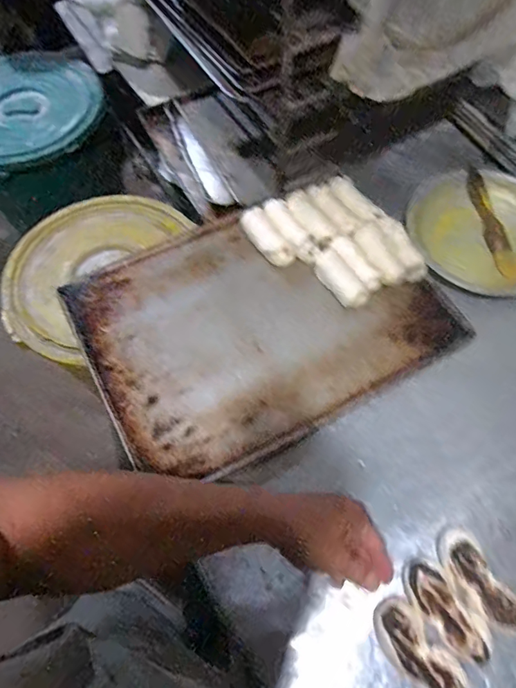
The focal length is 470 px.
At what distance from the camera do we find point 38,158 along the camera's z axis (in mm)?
1330

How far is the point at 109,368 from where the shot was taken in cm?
58.0

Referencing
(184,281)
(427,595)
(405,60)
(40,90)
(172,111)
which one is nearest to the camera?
(427,595)

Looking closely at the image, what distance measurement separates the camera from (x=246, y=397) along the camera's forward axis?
0.578 m

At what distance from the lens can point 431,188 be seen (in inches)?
27.71

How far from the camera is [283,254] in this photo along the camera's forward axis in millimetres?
642

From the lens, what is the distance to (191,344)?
0.605m

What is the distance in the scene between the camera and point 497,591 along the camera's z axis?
0.474m

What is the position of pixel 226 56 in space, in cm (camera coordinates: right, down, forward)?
(-4.2, -37.8, 62.0)

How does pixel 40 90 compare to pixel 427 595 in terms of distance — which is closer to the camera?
pixel 427 595

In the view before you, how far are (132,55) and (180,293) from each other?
2.116 ft

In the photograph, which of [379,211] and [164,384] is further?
[379,211]

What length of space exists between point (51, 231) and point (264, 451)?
0.839 m

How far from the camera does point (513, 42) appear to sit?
607mm

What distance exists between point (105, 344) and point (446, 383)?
43.2cm

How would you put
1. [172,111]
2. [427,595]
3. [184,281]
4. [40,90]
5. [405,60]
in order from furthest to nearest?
[40,90]
[172,111]
[184,281]
[405,60]
[427,595]

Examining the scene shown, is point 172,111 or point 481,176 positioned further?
point 172,111

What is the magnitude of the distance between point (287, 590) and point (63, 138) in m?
1.310

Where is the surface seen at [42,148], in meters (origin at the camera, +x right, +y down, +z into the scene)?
(-0.591, -0.536, 1.294)

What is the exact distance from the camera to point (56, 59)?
1.511 m

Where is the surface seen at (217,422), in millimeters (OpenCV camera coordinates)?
(-48, 93, 561)

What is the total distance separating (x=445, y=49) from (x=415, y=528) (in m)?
0.545

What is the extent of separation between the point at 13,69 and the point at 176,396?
143.1 cm
